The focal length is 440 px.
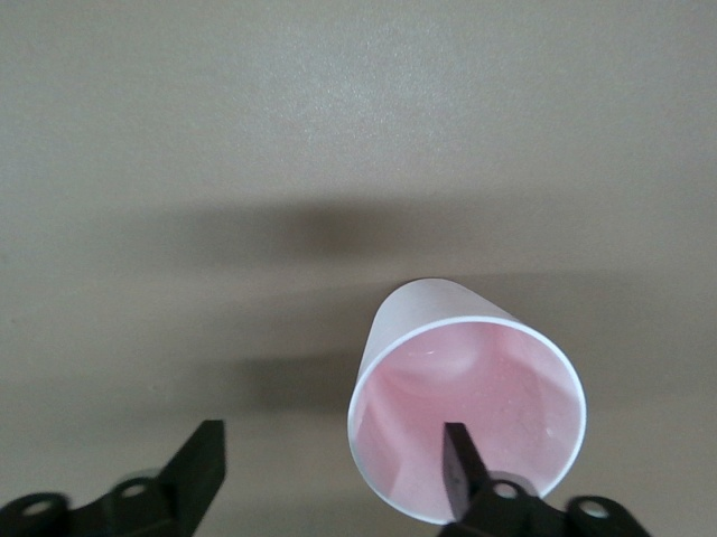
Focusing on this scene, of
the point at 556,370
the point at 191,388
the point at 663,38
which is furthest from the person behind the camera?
the point at 191,388

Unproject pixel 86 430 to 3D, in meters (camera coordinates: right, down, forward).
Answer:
(-0.144, 0.082, 0.225)

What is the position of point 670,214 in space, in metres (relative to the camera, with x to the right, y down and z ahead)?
(0.144, -0.028, 0.200)

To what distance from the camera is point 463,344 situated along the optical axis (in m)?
0.21

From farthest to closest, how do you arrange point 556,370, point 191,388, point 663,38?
point 191,388 > point 663,38 > point 556,370

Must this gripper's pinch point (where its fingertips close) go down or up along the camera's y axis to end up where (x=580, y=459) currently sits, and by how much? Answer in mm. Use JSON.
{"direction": "down", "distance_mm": 39}

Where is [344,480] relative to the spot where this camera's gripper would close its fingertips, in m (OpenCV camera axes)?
(0.001, 0.051, 0.071)

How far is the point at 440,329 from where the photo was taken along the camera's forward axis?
21.1cm

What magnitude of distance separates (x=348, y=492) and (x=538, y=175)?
0.19m

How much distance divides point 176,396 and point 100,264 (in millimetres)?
75

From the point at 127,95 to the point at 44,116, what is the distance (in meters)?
0.04

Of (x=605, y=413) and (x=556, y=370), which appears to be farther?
(x=605, y=413)

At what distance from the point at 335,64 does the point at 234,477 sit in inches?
8.39

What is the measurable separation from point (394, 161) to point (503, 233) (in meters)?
0.06

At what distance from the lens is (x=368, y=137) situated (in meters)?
0.19

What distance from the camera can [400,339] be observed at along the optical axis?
135 mm

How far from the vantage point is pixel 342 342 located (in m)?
0.21

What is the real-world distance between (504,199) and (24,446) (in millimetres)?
274

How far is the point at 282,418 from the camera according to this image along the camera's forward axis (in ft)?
0.74

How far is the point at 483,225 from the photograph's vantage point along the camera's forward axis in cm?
20.0

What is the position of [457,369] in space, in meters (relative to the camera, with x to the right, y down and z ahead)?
(0.048, 0.048, 0.217)

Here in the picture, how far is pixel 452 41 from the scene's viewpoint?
179mm

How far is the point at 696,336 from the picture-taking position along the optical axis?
217mm

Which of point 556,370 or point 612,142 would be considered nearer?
point 556,370

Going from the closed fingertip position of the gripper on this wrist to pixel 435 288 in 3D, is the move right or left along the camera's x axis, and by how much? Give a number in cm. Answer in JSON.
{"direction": "right", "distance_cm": 4.1}

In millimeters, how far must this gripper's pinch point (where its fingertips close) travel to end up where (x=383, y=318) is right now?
50

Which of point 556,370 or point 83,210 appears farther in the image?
point 83,210
